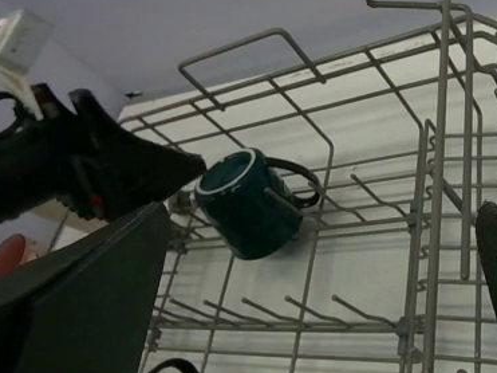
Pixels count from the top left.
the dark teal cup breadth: 0.111 m.
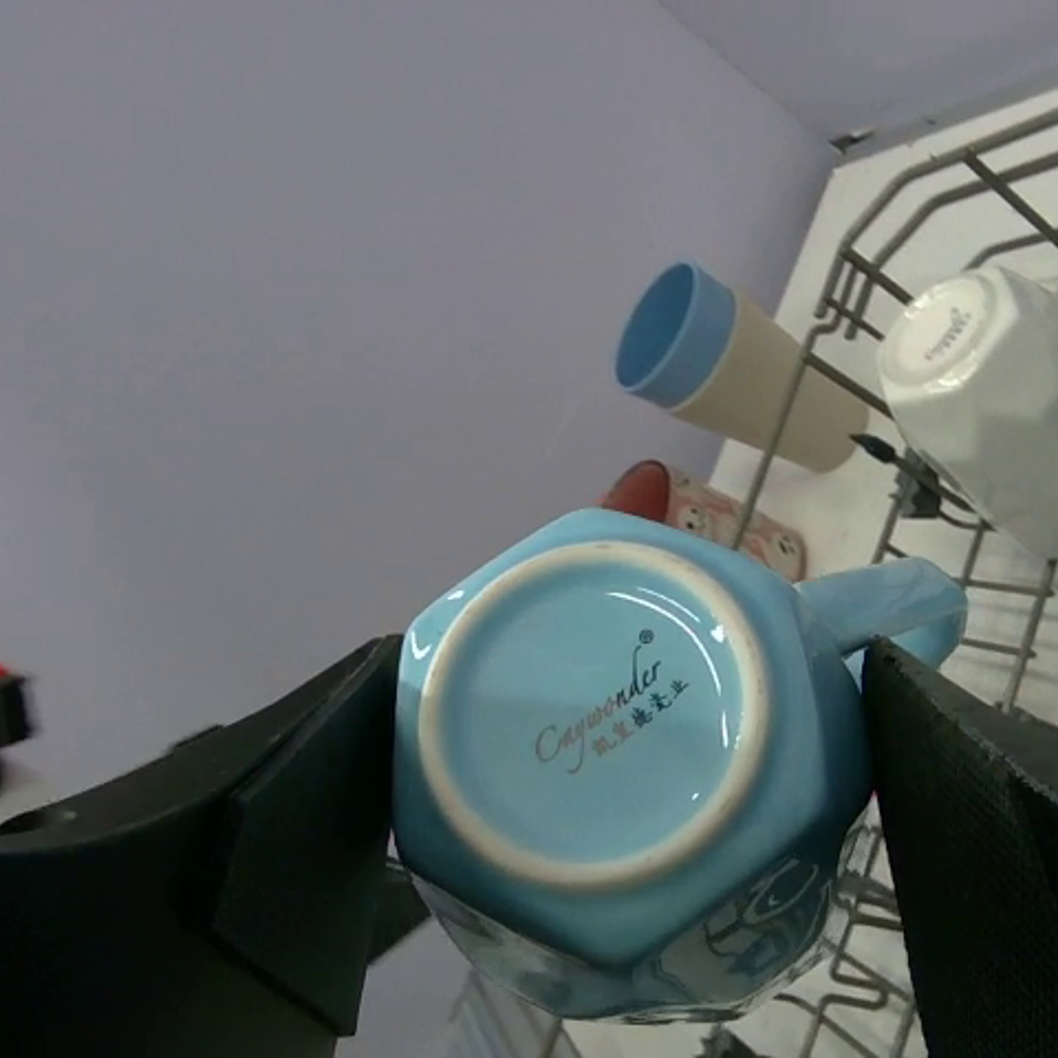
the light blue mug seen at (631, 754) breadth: 0.065 m.
